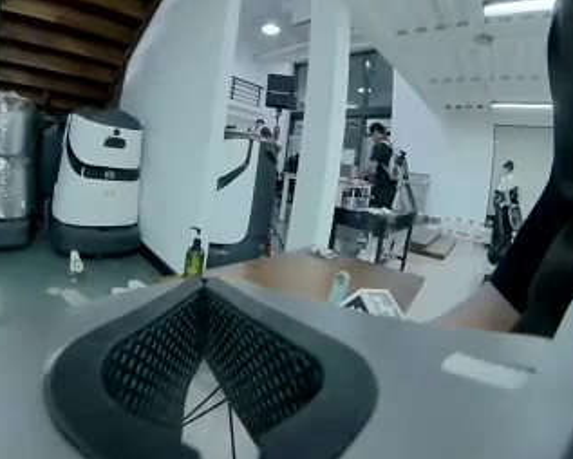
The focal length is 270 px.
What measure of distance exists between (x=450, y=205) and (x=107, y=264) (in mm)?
6115

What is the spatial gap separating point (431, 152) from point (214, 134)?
5.668 metres

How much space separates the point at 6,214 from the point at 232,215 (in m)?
1.539

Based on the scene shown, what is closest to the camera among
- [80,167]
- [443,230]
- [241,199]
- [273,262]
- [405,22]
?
[273,262]

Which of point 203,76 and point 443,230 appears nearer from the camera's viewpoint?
point 203,76

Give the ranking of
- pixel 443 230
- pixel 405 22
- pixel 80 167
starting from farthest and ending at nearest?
1. pixel 443 230
2. pixel 405 22
3. pixel 80 167

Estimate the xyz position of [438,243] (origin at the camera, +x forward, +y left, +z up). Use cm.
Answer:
(508.1, -273.4, -34.1)

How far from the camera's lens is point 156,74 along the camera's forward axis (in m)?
1.732

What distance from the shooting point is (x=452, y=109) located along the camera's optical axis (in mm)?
5290

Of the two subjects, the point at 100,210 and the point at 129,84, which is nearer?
the point at 100,210

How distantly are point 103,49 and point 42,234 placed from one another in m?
1.718

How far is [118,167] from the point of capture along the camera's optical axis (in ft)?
5.115

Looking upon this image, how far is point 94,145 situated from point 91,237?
628 mm

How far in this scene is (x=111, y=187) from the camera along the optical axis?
61.12 inches

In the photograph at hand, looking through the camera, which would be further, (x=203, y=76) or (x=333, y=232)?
(x=333, y=232)

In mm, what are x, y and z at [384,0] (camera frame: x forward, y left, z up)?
(2119, -1122, 2082)

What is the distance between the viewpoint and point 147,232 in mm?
1824

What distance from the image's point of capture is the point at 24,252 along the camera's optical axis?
1.303 metres

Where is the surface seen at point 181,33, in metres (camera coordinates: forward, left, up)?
(1.479, 0.676, 1.366)

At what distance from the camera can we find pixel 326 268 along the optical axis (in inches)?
50.25

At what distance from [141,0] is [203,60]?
97.9 cm

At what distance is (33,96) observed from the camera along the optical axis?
1.588 metres

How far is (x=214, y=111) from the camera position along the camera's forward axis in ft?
4.331
